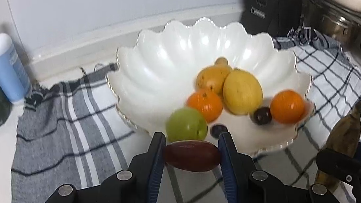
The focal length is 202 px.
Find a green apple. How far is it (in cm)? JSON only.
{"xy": [186, 125], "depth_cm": 21.2}
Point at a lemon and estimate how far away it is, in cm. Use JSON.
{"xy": [241, 91], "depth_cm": 25.4}
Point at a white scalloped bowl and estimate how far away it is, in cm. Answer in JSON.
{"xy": [158, 61], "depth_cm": 33.9}
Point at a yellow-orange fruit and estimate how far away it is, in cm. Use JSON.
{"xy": [212, 76], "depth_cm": 29.0}
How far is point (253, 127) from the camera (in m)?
0.267
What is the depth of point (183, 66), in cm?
35.5
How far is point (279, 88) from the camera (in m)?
0.302
